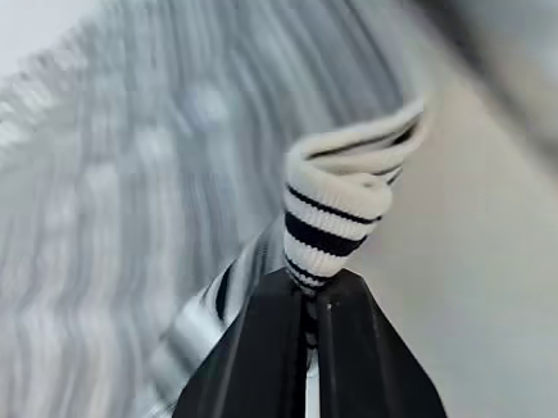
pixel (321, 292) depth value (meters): 0.072
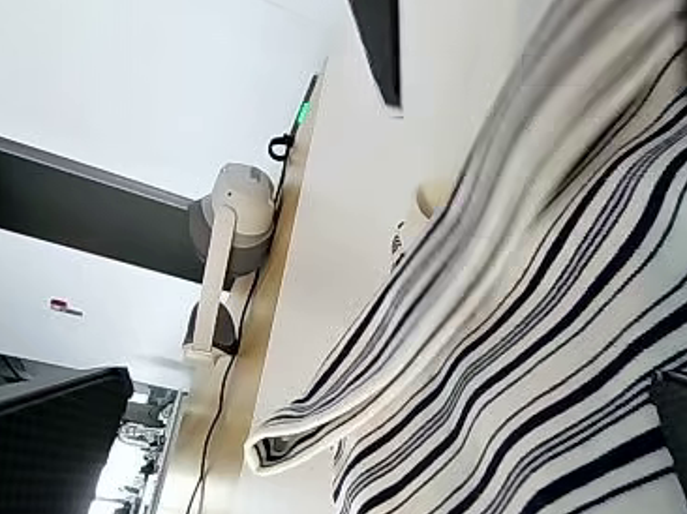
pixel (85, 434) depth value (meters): 0.085
